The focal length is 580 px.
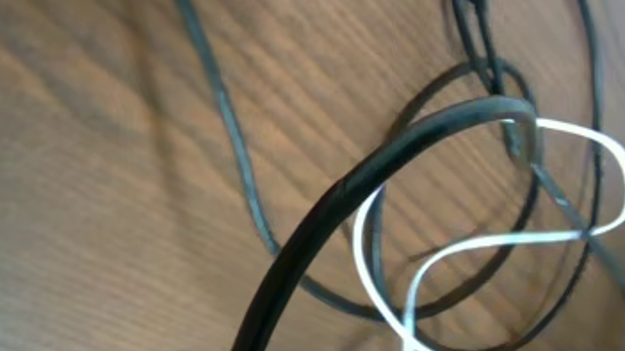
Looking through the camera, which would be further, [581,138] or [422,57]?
[581,138]

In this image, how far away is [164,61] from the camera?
0.209 metres

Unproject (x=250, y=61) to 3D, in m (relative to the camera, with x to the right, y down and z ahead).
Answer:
(-0.026, -0.045, 0.233)

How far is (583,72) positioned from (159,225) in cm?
29.2

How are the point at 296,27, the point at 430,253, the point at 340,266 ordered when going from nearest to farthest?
the point at 296,27 < the point at 340,266 < the point at 430,253

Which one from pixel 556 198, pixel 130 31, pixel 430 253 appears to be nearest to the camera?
pixel 130 31

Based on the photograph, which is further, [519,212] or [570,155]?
[570,155]

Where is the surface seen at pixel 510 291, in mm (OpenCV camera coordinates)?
(122, 73, 382)

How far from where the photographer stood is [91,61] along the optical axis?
0.192 meters

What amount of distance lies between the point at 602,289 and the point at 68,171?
410mm

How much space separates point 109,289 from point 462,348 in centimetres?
23.4

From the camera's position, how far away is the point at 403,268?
1.028ft

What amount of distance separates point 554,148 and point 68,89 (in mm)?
302

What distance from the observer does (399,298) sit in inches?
12.41

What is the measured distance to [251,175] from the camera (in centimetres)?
24.1

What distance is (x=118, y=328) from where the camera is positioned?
0.700 ft

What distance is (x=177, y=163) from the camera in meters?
0.218

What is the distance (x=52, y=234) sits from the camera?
19.1cm

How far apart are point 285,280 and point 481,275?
284 mm

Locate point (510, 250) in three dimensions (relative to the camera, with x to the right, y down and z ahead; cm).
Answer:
(11.9, 4.6, 37.3)

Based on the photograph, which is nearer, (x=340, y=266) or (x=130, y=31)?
(x=130, y=31)

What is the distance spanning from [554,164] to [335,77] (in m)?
0.191

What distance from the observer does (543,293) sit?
1.341 feet
